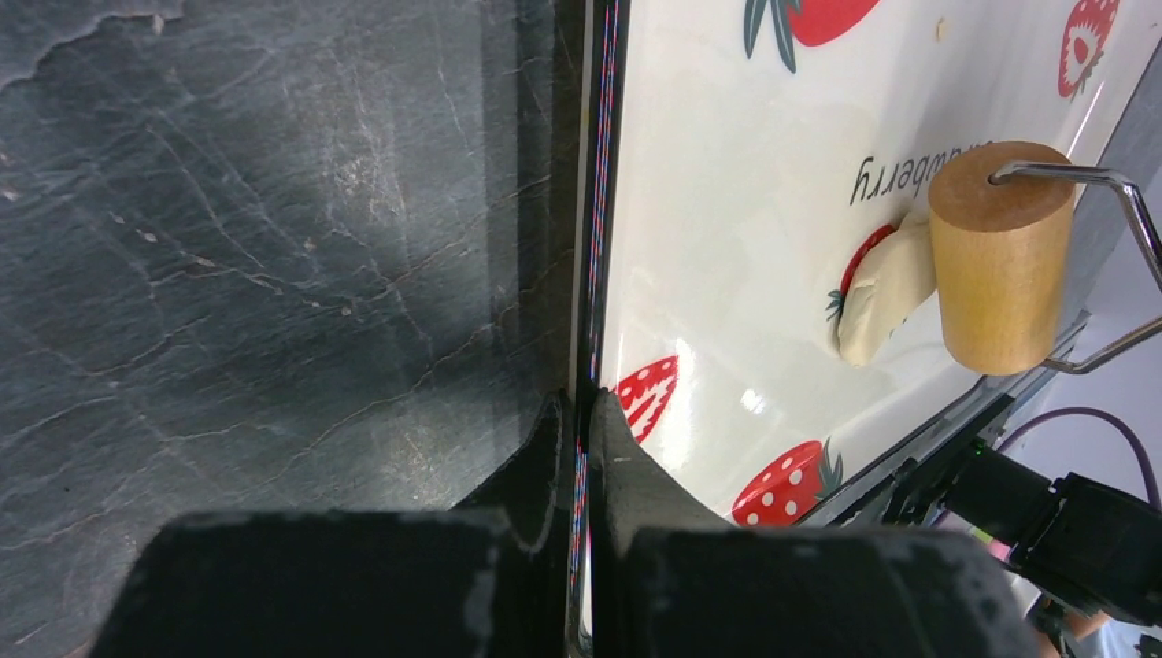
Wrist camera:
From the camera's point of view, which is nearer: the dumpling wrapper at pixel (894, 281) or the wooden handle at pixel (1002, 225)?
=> the wooden handle
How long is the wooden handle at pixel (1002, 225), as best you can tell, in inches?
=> 3.4 inches
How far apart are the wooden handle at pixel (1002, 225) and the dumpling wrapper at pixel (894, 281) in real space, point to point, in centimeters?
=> 4.6 centimeters
